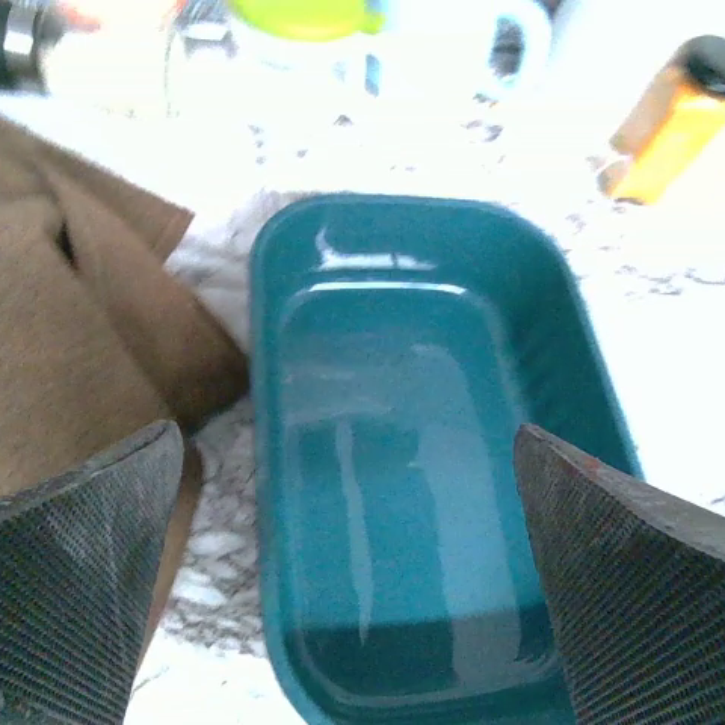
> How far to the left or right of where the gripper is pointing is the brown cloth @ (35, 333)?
Looks like 10.1 cm to the left.
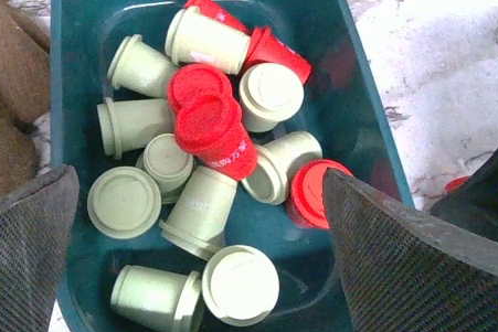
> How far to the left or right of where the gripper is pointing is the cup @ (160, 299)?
Looks like 1.4 cm to the left.
